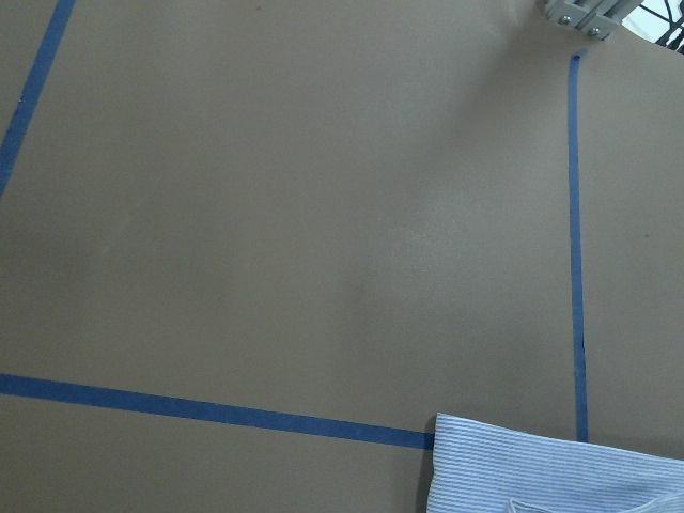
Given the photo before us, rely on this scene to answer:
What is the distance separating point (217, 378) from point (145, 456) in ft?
0.175

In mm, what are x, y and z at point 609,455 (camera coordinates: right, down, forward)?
(183, 135, 340)

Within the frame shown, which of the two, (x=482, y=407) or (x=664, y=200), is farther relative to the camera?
(x=664, y=200)

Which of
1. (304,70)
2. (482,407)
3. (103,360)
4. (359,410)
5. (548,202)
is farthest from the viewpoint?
(548,202)

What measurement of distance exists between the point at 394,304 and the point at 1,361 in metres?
0.225

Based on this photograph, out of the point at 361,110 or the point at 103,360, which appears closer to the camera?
the point at 103,360

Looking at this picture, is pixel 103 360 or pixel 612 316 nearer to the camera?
pixel 103 360

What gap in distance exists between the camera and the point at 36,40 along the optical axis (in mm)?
308

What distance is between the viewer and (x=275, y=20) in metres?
0.364

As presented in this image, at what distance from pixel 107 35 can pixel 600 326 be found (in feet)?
1.321

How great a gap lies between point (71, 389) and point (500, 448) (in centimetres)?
25.6

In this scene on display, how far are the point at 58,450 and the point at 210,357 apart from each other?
0.087 m

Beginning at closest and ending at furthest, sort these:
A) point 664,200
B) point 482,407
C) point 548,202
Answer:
1. point 482,407
2. point 548,202
3. point 664,200

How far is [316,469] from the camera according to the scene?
0.943 feet

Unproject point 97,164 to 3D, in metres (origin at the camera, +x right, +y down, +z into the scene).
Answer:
(-0.147, -0.057, 0.298)

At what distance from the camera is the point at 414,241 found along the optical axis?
1.144 ft

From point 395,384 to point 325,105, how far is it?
200 millimetres

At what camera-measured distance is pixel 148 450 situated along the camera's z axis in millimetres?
264

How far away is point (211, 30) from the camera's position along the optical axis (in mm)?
346

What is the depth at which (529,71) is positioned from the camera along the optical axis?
42.6cm

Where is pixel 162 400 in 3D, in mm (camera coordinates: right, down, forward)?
(-99, 77, 273)

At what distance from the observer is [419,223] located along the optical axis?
35.3cm

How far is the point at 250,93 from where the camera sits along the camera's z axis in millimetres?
342
